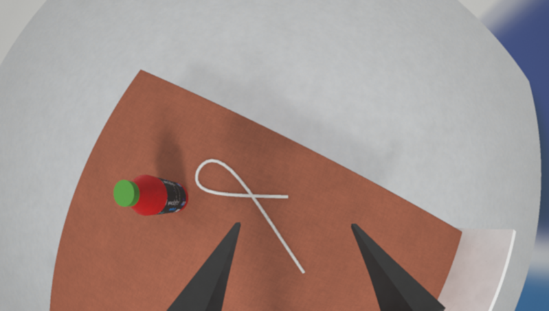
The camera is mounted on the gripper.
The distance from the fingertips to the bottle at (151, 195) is 18.4 cm.
